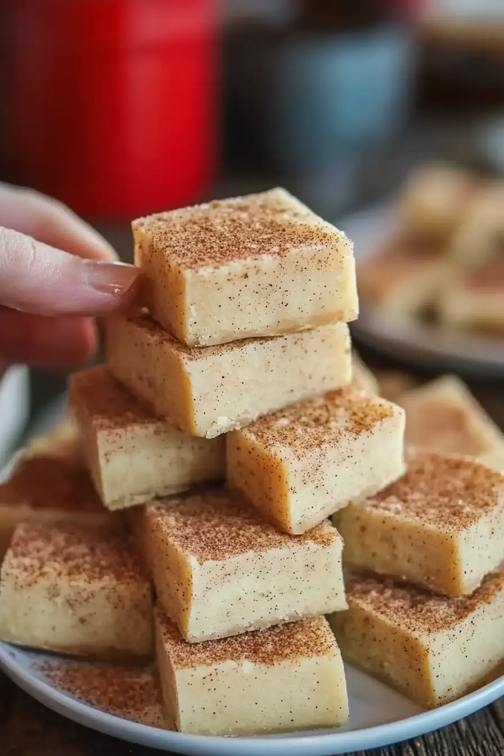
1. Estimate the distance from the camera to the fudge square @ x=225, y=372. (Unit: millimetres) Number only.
227
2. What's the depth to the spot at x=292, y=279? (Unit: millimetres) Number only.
227
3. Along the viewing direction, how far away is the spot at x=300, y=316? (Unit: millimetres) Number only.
230
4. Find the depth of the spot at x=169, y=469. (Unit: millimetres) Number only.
239
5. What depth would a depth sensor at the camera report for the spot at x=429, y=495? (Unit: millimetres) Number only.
241
